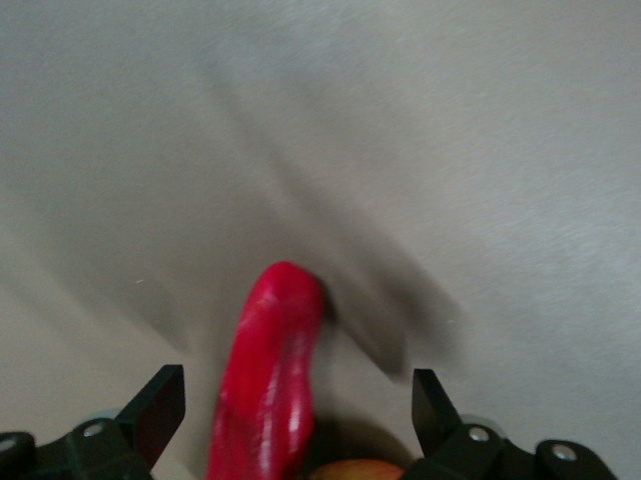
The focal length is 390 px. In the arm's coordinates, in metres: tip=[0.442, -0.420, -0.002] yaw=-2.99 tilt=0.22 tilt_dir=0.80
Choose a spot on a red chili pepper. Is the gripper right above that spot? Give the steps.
Red chili pepper: at (268, 384)
Where the gripper would land: (299, 390)
Gap right in the image ≈ -0.004 m
Gap up in the image ≈ 0.021 m
Image right, in the arm's axes = (cos(yaw), sin(yaw)) = (cos(-2.99), sin(-2.99)) = (-0.989, -0.151)
Image up, in the arm's axes = (-sin(yaw), cos(yaw)) = (0.151, -0.989)
Move = gap right × image right + gap up × image up = -0.004 × (-0.989, -0.151) + 0.021 × (0.151, -0.989) = (0.007, -0.020) m
Goal = tip + move = (0.442, -0.420) + (0.007, -0.020) = (0.449, -0.440) m
Length of the move = √(0.007² + (-0.020)²) = 0.021 m
Lined up (within 0.02 m)? 0.021 ≥ 0.02, so no
